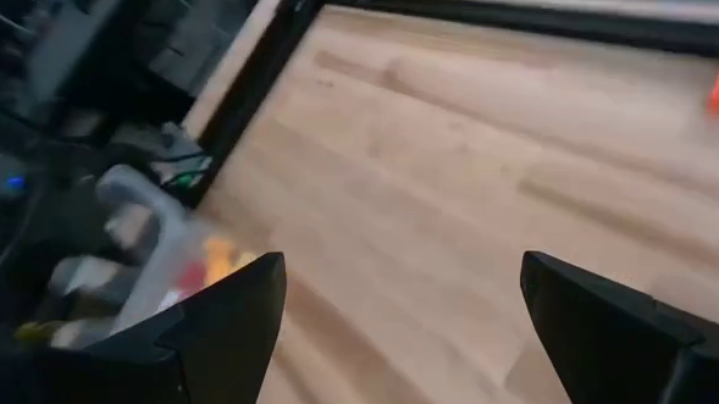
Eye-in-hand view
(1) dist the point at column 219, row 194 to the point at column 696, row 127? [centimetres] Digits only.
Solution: 53
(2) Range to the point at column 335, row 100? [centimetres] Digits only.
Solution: 50
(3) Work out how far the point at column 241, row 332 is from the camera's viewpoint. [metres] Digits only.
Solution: 0.08
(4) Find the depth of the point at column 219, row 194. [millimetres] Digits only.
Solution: 575
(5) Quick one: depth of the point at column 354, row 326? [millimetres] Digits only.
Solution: 369
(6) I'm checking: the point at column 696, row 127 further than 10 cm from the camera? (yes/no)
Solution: Yes.
